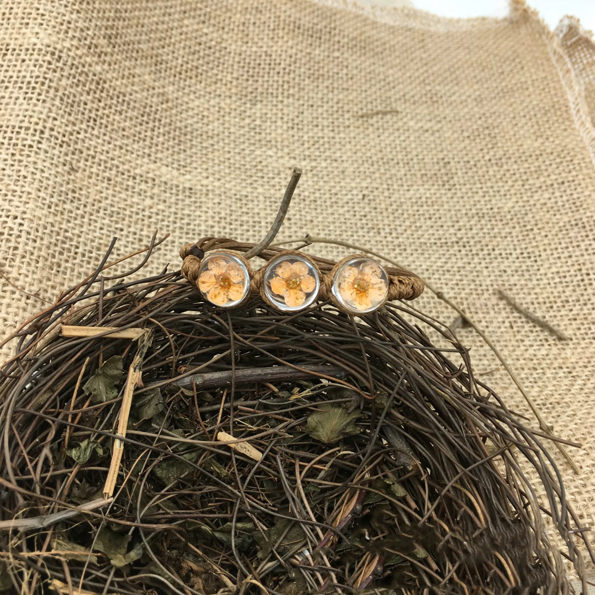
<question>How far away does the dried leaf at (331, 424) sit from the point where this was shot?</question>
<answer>Approx. 7.5 in</answer>
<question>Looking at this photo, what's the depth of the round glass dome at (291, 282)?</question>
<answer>Approx. 6.8 in</answer>
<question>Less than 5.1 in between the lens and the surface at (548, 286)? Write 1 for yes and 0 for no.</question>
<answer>0</answer>
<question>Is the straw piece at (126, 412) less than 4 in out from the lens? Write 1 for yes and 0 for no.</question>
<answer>0</answer>
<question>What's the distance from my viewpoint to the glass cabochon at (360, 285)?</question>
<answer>Approx. 6.9 in</answer>
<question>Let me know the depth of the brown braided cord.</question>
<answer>Approx. 7.2 in</answer>
